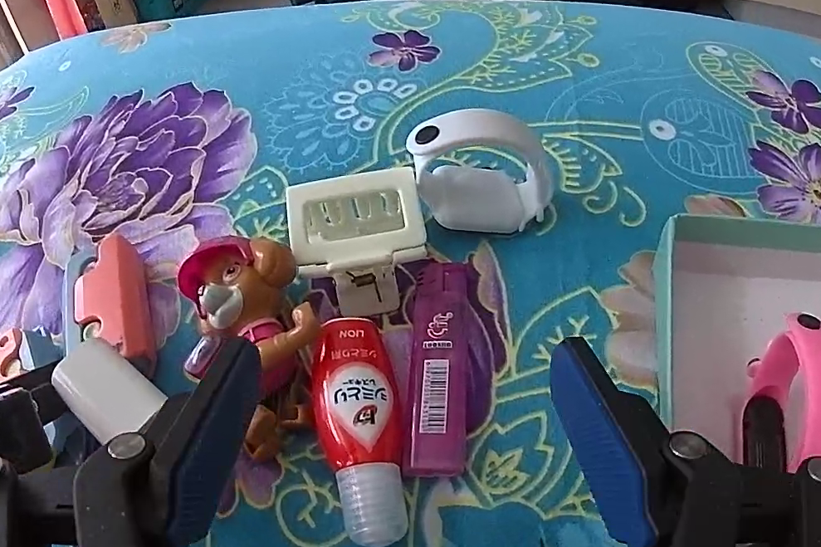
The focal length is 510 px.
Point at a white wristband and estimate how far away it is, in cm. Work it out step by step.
Position in the image: (478, 173)
Edges: (418, 190), (546, 154)
Span in the image = sqrt((546 - 418)^2 + (190 - 154)^2) = 133 px
True span ≈ 5.2 cm
Depth = focal length * true span / span in the image = 510 * 5.2 / 133 = 19.9 cm
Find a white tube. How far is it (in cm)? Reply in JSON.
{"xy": [109, 389], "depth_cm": 13.1}
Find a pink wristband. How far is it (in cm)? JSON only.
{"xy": [810, 381], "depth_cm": 9.5}
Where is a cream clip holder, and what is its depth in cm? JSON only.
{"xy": [354, 223], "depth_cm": 19.0}
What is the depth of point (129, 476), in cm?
6.5
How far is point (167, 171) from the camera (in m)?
0.257
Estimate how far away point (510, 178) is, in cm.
22.0
